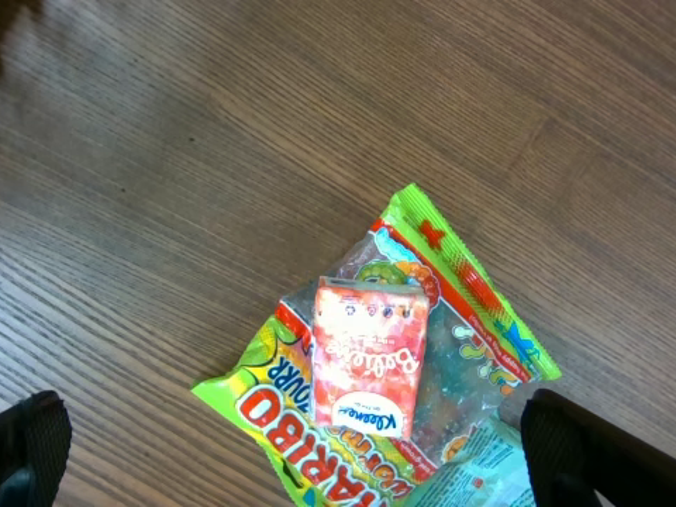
1. Is the pink packet's width under 3 centimeters? Return JSON.
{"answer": false}
2. Please compare the Haribo bag seen at 342,466 and the pink packet and say which is nearer to the camera. Return JSON.
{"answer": "pink packet"}
3. How long is the pink packet in centimeters? Return JSON.
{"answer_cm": 7.1}
4. What's the 3D distance the pink packet seen at 371,317 to the Haribo bag seen at 342,466 in centimeters? Return JSON.
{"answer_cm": 9.7}
